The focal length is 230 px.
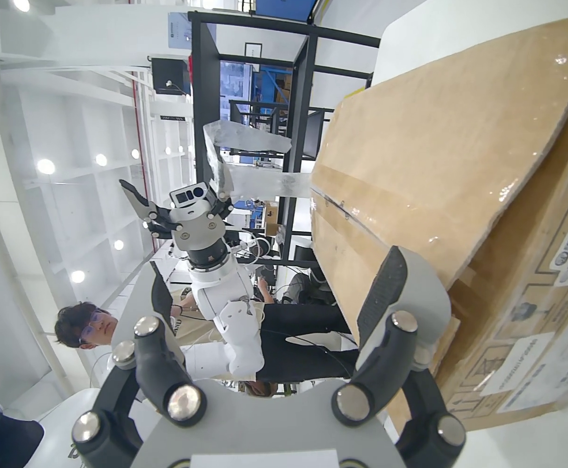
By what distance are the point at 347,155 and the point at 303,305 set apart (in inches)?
33.97

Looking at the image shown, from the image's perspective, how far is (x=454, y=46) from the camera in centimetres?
29.8

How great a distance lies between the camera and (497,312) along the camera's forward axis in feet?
0.337

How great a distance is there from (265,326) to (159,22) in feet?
12.418

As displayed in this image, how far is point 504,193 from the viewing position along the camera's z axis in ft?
0.277

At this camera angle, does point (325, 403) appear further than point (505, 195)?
No

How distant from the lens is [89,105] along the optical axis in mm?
3402

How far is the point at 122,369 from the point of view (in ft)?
0.233

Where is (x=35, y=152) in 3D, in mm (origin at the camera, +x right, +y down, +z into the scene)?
(-3254, -1060, 2697)

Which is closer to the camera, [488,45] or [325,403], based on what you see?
[325,403]

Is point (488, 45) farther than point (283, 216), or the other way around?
point (283, 216)

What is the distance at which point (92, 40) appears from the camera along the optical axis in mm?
2553

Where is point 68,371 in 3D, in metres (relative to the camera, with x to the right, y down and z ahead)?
(-2.808, 1.793, 2.735)

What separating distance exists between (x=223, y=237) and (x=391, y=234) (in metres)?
0.260

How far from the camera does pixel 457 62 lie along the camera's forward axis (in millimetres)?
114

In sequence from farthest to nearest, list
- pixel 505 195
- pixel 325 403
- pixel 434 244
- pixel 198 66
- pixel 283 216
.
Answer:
1. pixel 283 216
2. pixel 198 66
3. pixel 434 244
4. pixel 505 195
5. pixel 325 403

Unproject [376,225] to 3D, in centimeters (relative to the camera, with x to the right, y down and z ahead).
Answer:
(6.8, -0.6, 16.6)

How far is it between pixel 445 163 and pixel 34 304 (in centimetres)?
437.6

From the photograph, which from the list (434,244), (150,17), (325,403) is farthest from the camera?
(150,17)

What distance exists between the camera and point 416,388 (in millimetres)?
70

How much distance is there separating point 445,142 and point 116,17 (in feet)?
13.746

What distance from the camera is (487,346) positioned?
0.370 feet

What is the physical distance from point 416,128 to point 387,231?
0.069 metres
